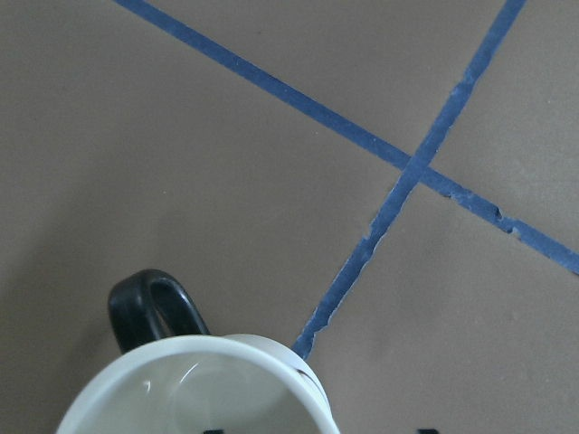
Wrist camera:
camera-to-spot at pixel column 184, row 13 distance - 0.259m
proximity winner the spot at pixel column 292, row 353 vs the spot at pixel column 131, row 325 - the spot at pixel column 131, row 325
depth reading for the spot at pixel column 208, row 92 - 0.247m
the spot at pixel column 292, row 353 distance from the spot at pixel column 404, row 220 - 0.091m
camera depth of the spot at pixel column 404, row 220 - 0.225m
